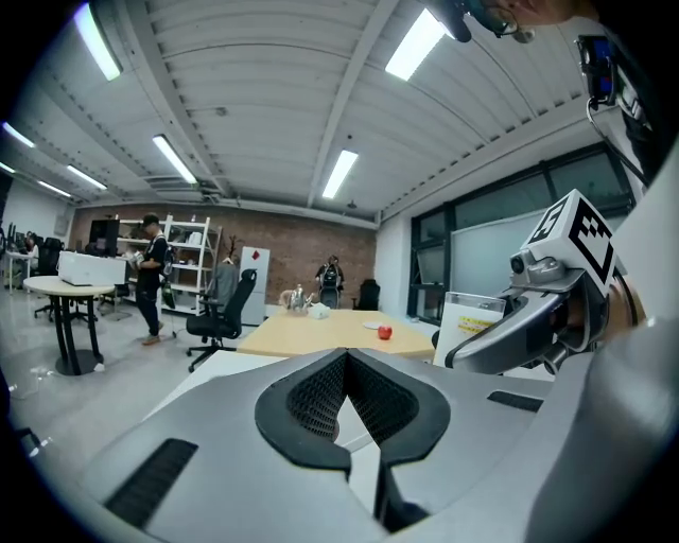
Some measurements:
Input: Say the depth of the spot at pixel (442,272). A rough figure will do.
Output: Approx. 9 feet
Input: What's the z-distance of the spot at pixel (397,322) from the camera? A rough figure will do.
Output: Approx. 4 feet
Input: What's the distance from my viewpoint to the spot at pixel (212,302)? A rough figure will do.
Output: Approx. 4 feet
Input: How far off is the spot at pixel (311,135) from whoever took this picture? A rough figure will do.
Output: Approx. 6 feet
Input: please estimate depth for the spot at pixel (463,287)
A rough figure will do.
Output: Approx. 7 feet
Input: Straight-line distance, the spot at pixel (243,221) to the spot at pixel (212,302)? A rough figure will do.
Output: Approx. 9 feet
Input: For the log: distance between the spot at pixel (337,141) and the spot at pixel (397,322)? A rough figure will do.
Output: Approx. 7 feet
